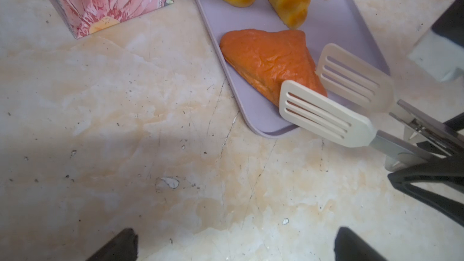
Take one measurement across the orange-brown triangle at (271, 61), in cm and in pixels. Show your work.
Actual span ~ 7.1 cm
Edges: (265, 31), (279, 97)
Apparent span = sqrt((279 - 265)**2 + (97 - 31)**2) = 67 px
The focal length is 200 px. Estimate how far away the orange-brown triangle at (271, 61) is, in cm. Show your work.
Depth = focal length * actual span / apparent span = 200 * 7.1 / 67 = 21.2 cm
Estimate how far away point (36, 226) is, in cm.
15.4
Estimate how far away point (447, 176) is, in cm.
15.1
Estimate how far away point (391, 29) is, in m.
0.381
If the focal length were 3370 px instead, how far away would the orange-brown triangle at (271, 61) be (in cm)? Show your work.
Depth = focal length * actual span / apparent span = 3370 * 7.1 / 67 = 357.1 cm
